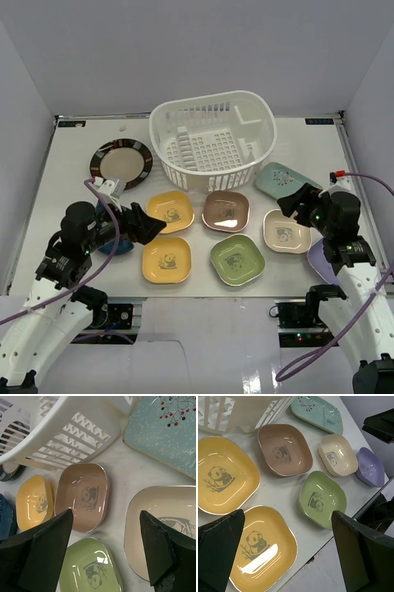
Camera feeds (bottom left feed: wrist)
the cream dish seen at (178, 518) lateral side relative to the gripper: Right.
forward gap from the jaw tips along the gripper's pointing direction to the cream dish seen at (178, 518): 5.3 cm.
